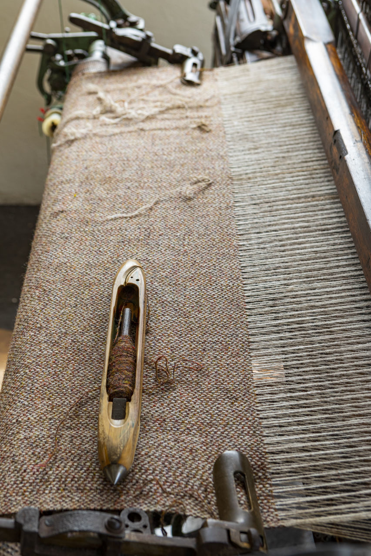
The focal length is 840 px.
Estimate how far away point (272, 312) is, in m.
1.254
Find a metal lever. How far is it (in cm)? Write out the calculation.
Pixel: (232, 504)
Endpoints: (225, 451), (251, 549)
Span in the image = √((251 − 225)² + (549 − 451)²) = 101 px
Physical span ≈ 12.2 cm
Depth = focal length × physical span ÷ span in the image = 840 × 12.2 ÷ 101 = 101.5 cm
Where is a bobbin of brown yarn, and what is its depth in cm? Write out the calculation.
Pixel: (121, 369)
Endpoints: (119, 397), (125, 335)
Span in the image = √((125 − 119)² + (397 − 335)²) = 62 px
Physical span ≈ 8.1 cm
Depth = focal length × physical span ÷ span in the image = 840 × 8.1 ÷ 62 = 109.7 cm
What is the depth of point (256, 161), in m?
1.523
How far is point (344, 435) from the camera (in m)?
1.099
